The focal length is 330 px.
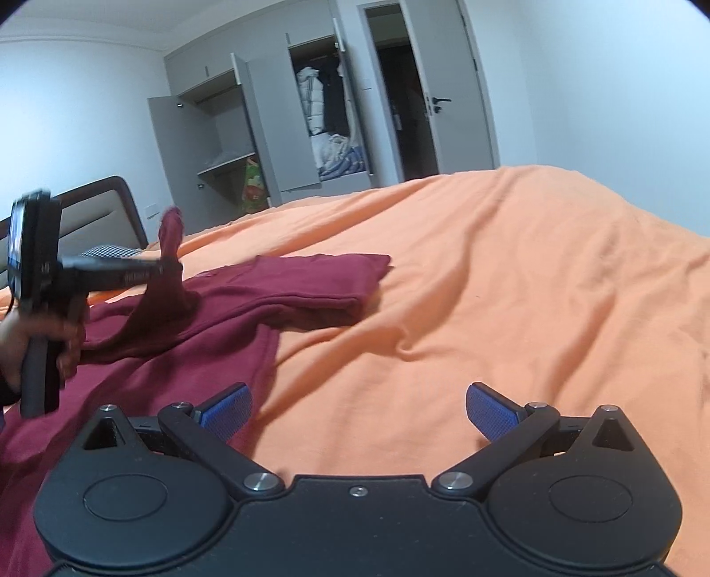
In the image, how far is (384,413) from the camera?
18.2cm

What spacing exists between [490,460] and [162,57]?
3.871 meters

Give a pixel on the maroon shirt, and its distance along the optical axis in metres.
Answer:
(284, 293), 0.275 metres

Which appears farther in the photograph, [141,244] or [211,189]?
[211,189]

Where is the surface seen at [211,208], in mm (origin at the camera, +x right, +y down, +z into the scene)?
(-1556, -1006, 3072)

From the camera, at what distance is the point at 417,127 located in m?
4.071

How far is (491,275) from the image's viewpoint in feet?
1.034

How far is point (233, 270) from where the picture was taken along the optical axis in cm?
45.6

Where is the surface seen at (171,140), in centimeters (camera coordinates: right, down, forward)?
(-178.9, -156.3, 244.3)

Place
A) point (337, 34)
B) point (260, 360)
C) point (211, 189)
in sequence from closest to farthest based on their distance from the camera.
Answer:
point (260, 360)
point (337, 34)
point (211, 189)

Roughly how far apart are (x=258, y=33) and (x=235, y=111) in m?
1.095

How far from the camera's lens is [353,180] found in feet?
8.908

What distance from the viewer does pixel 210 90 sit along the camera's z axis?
2.614 metres

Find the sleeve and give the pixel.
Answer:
(164,302)

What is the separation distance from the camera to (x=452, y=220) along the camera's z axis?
463 millimetres

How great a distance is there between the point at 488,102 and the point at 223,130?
2.816 m

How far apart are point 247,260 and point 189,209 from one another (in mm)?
2817

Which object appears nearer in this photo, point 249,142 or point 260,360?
point 260,360

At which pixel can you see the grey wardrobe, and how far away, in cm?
[266,133], 255.7 cm

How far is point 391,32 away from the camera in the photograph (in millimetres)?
2499

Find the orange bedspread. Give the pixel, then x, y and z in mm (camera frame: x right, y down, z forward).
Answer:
[510, 275], at (152, -30, 306)
